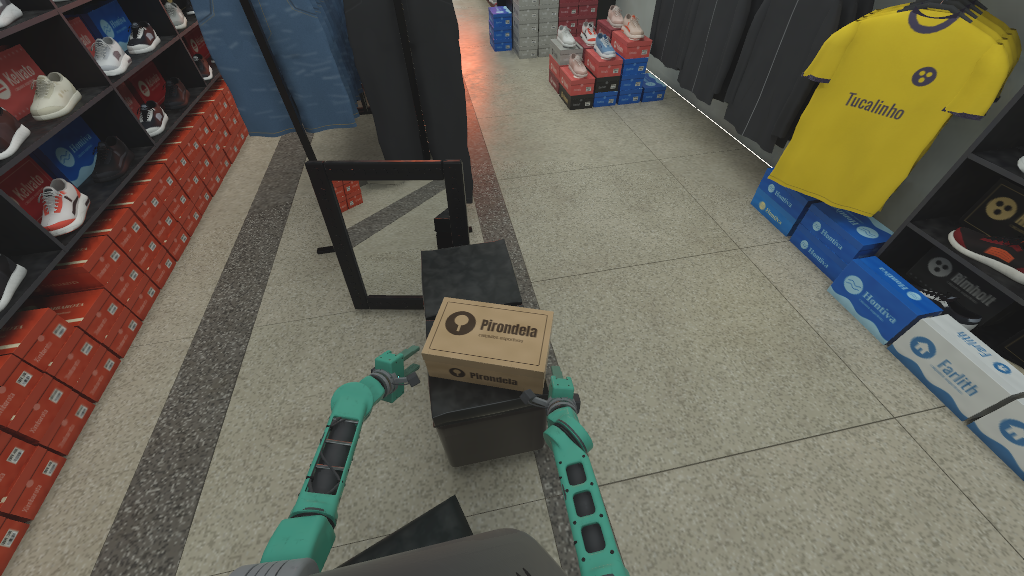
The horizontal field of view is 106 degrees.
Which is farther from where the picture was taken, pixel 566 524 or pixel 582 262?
pixel 582 262

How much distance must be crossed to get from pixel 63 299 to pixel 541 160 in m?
2.526

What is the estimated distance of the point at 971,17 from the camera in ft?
4.239

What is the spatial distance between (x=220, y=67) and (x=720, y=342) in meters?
2.279

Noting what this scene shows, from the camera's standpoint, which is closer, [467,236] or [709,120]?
[467,236]

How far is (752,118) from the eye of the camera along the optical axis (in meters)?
2.206

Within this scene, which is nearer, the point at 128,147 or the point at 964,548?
the point at 964,548

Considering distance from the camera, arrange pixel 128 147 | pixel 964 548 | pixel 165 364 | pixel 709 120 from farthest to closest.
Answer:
pixel 709 120 → pixel 128 147 → pixel 165 364 → pixel 964 548

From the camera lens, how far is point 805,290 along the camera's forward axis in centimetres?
187.0

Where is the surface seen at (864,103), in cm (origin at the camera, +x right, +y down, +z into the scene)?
(137.5, -72.0, 153.0)

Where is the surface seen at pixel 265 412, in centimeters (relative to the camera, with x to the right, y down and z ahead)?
(-94.4, 47.7, 150.3)

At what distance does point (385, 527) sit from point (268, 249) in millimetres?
1637

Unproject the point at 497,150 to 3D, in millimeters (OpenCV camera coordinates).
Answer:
(-106, -1004, 2864)

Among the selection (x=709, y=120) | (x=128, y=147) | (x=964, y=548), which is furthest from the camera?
(x=709, y=120)

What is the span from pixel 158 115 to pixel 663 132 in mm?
3245

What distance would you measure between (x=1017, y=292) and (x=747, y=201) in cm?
120.9

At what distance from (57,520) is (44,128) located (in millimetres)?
1454

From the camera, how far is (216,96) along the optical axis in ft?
9.040

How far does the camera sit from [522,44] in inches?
162.45

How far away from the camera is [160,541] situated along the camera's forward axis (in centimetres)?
121.7

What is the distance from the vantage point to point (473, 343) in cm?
104.3

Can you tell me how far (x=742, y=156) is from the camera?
8.964 feet

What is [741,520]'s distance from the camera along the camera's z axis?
1223mm
